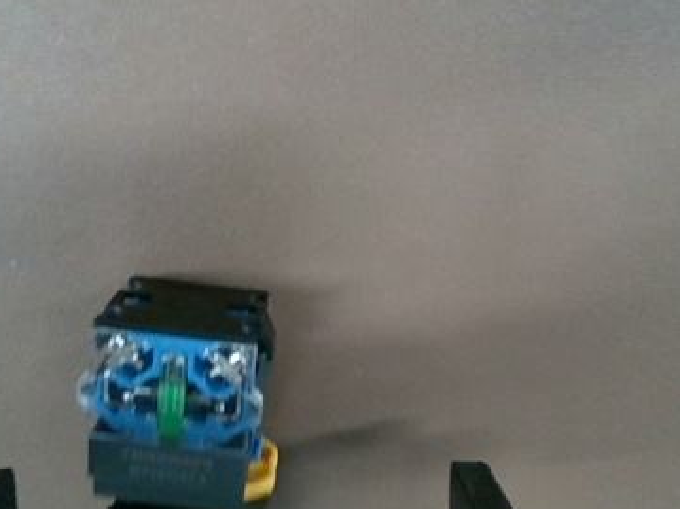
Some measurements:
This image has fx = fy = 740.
> Horizontal and vertical move so the jaws point at the green-capped button at [175, 447] (mm)? A rough figure will do. Leave out the unit. Positive means left and up.
(+10, +18)
